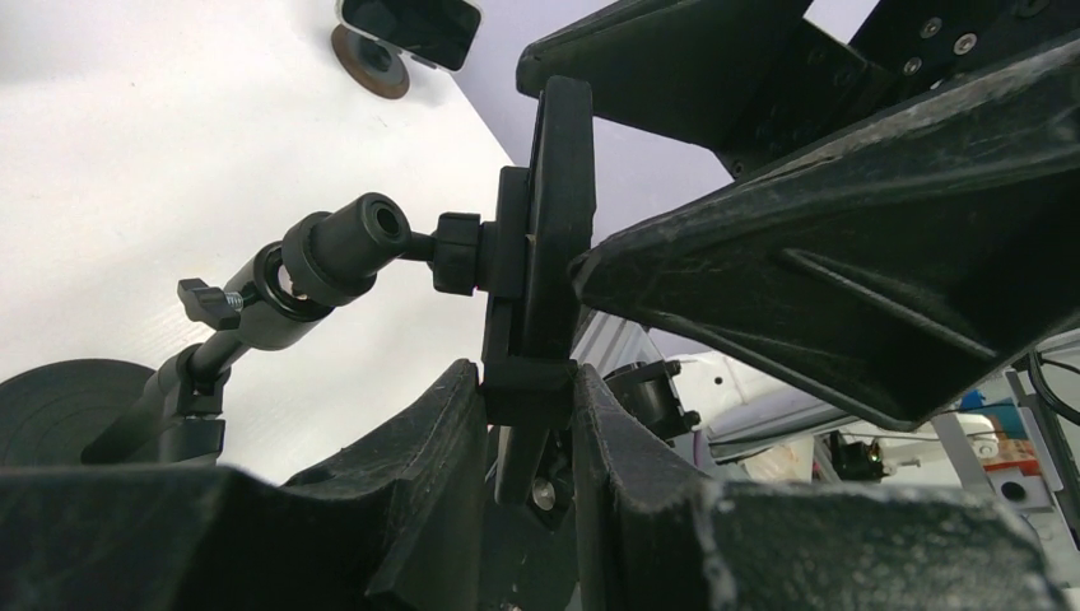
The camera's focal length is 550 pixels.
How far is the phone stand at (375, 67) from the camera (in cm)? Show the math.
Real size: about 8.7 cm
Opposite edges: (332, 46), (409, 85)
Size in the image = sqrt((409 - 332)^2 + (85 - 46)^2) = 86 px
Depth = focal length * real size / size in the image = 550 * 8.7 / 86 = 55.6 cm
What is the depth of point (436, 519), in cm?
8.0
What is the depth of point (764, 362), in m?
0.11
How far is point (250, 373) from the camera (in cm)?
36.7
